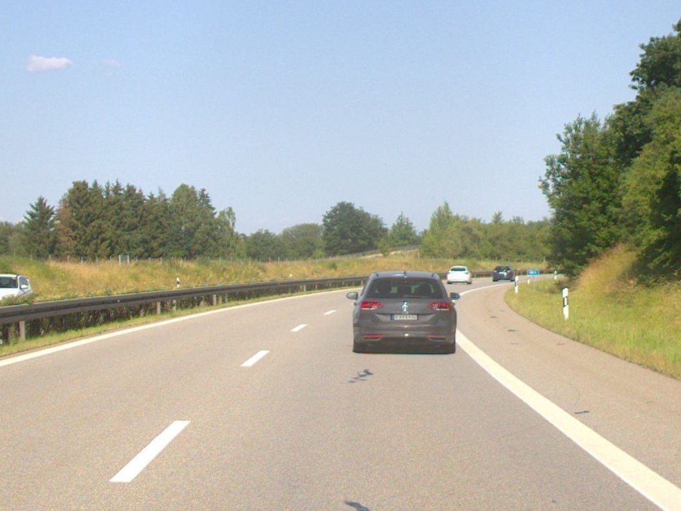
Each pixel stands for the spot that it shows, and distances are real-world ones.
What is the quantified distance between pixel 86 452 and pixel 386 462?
8.09ft

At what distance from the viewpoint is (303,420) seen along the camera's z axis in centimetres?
2187

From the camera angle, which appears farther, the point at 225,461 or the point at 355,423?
the point at 355,423

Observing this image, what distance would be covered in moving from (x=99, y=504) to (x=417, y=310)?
22592mm

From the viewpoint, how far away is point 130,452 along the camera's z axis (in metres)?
18.0

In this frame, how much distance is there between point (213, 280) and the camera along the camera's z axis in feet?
248

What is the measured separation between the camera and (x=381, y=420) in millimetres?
21963

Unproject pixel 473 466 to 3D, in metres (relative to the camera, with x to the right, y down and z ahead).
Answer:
(1.01, 1.60, 17.19)

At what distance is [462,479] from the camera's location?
16.2 m

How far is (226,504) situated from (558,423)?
26.0 feet

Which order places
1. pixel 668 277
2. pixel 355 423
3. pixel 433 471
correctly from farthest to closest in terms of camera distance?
pixel 668 277, pixel 355 423, pixel 433 471

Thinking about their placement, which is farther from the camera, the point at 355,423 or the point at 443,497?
the point at 355,423

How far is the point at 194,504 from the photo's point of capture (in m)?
14.2

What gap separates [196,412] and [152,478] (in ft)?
23.0

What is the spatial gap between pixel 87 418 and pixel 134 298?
34.7 m

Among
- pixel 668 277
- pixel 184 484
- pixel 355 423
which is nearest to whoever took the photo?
pixel 184 484

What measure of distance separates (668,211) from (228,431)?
52.1 meters

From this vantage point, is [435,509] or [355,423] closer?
[435,509]

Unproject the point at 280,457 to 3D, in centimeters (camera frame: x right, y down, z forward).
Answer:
(-47, 158, 1765)

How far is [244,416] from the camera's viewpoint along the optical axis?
72.8 feet

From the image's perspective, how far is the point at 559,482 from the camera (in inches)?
626

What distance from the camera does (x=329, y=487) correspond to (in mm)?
15427

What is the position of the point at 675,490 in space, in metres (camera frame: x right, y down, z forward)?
(2.29, 1.60, 15.34)
